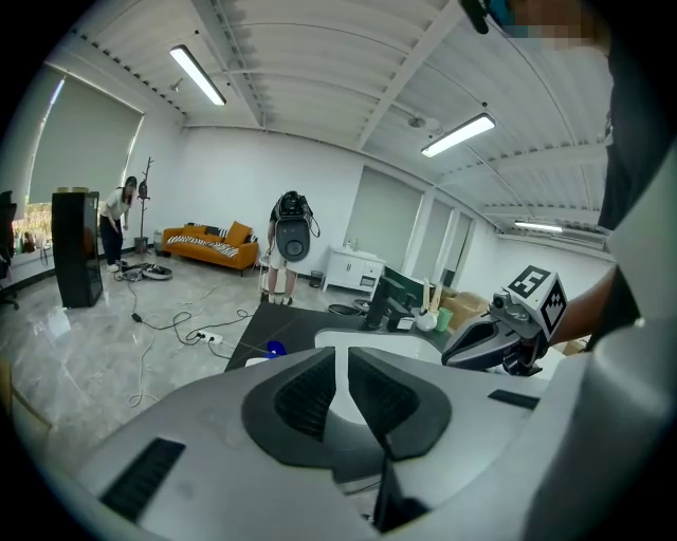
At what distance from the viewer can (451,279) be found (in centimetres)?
376.2

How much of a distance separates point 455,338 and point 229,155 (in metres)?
3.917

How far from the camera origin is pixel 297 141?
2.533 meters

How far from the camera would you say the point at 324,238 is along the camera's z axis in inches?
121.15

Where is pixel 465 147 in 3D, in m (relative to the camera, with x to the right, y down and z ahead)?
(1.697, -1.682, 1.540)

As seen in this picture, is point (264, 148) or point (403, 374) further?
point (264, 148)

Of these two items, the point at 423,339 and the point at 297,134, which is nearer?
the point at 423,339

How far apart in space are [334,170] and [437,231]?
280.1cm

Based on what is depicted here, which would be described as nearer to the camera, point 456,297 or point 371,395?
point 371,395

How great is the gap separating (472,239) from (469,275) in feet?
3.315

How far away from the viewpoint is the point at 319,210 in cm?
294.5

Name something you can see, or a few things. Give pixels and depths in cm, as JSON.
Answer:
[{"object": "orange sofa", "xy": [207, 243], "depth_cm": 224.6}]

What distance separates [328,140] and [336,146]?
246mm

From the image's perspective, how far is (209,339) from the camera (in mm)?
1028

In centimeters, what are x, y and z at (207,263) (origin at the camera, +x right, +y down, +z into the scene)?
(-244.0, -10.7, 240.8)

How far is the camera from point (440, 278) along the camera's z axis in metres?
3.783

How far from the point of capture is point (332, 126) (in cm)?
223.6

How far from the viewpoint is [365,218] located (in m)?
3.228
